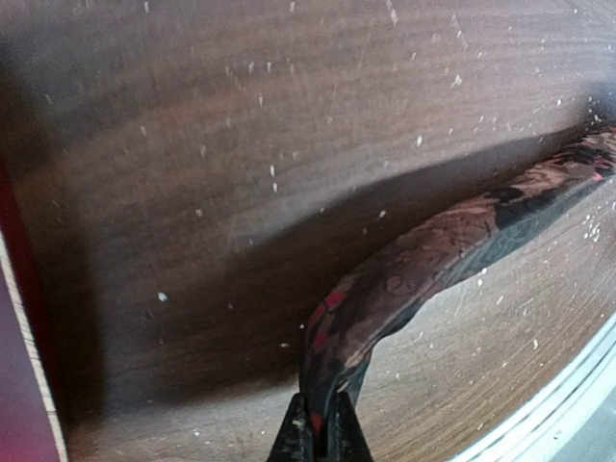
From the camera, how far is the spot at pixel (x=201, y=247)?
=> ~0.10 metres
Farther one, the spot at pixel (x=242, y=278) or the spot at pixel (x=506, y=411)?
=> The spot at pixel (x=506, y=411)
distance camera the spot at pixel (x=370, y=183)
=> ~0.12 metres
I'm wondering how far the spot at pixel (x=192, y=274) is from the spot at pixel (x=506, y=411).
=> ~0.21 metres
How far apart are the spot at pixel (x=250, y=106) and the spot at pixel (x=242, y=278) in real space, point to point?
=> ~0.06 metres
